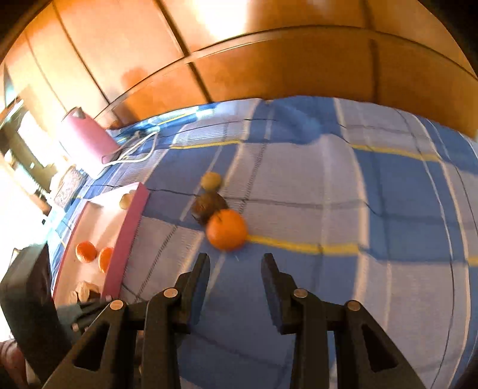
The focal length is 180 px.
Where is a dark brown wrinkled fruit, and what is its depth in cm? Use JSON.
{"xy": [208, 203], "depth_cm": 20.5}
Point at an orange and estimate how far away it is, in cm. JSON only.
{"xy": [226, 229], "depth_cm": 16.8}
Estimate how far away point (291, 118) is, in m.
0.271
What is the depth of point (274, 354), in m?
0.110
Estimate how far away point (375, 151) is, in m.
0.188
